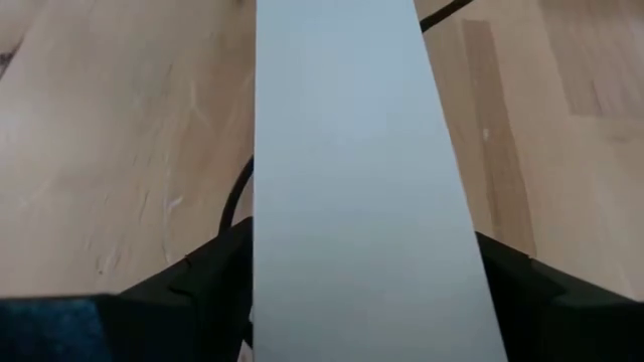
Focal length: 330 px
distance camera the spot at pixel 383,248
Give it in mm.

72 mm

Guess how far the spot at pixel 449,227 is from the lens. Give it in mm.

74 mm

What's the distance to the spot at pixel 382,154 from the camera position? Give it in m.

0.081 m

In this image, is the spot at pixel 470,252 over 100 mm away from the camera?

No

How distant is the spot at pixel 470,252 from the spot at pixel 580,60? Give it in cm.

13.8 cm

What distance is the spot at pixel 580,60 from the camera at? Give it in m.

0.151 m

